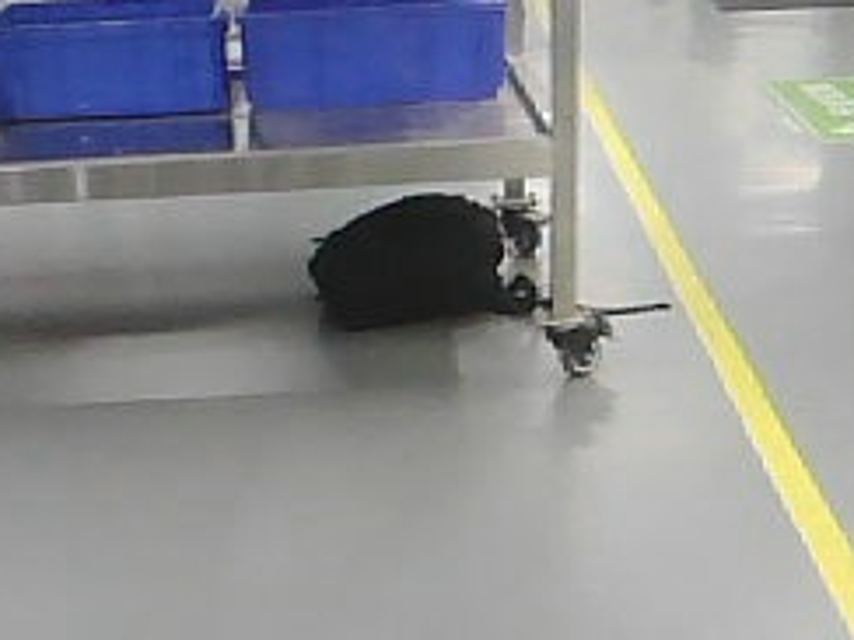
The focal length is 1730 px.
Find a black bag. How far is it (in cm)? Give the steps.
Pixel: (414, 257)
Edge pixels: (309, 273), (503, 248)
Size in the image = √((503 − 309)² + (273 − 248)²) = 196 px
Actual size ≈ 33.4 cm
Distance = focal length × actual size ÷ size in the image = 1730 × 33.4 ÷ 196 = 294.8 cm
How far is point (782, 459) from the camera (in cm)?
239.1
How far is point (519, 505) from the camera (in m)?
2.283
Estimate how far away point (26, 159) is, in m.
2.601
